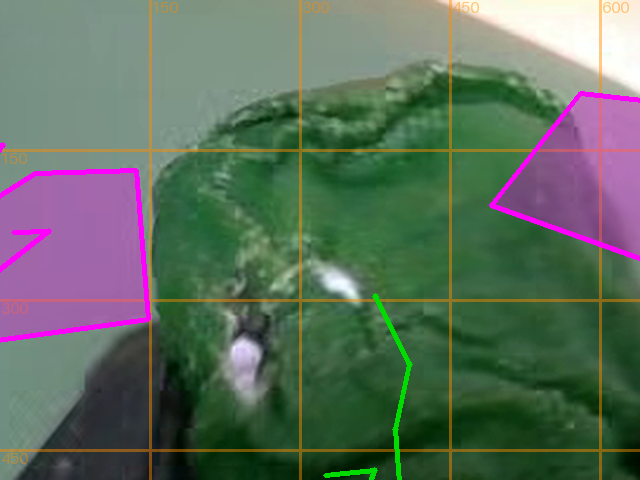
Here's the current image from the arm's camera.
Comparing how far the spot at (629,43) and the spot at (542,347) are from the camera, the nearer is the spot at (542,347).
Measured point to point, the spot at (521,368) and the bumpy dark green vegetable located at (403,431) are 1.0 centimetres apart.
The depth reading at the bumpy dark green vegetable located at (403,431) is 6.2 centimetres.
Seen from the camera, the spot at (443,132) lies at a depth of 7.6 centimetres.
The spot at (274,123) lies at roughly 7.9 centimetres from the camera.
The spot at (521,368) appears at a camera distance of 6.5 centimetres.
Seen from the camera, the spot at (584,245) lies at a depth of 7.2 centimetres.
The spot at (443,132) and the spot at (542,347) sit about 2.0 centimetres from each other.
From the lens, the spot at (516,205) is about 7.1 centimetres away.
